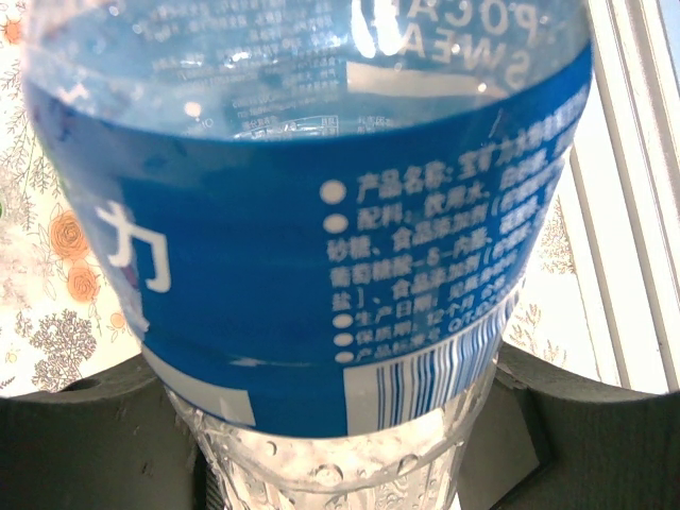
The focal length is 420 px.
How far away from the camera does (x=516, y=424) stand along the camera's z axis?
0.07 meters

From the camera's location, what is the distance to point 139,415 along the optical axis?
6.6 centimetres

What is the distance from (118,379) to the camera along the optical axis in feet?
0.24

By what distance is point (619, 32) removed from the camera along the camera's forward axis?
0.28m

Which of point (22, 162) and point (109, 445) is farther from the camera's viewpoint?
point (22, 162)

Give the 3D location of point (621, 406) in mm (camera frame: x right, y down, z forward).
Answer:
(31, 17, 45)

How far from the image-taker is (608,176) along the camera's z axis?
0.28 metres

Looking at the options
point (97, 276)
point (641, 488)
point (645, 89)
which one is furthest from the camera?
point (97, 276)

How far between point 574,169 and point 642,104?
6.1 cm

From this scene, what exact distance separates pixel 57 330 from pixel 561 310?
0.39 metres

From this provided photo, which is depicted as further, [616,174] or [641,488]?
[616,174]

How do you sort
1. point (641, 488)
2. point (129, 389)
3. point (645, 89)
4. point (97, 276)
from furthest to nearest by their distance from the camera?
point (97, 276)
point (645, 89)
point (129, 389)
point (641, 488)

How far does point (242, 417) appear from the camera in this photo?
0.06 meters

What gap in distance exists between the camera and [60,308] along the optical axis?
33.9 centimetres

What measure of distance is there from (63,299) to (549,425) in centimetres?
37.8

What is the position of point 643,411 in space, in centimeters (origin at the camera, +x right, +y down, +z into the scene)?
(3.2, 1.6, 4.2)

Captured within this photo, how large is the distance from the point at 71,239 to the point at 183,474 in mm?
318

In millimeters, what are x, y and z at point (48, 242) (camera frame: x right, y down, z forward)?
(-237, -11, 340)

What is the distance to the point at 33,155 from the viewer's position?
1.117ft

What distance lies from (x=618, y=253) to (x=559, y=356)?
0.08 m

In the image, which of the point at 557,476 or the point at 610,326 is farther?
the point at 610,326

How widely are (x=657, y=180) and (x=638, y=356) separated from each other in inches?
4.80

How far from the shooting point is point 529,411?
6.5cm
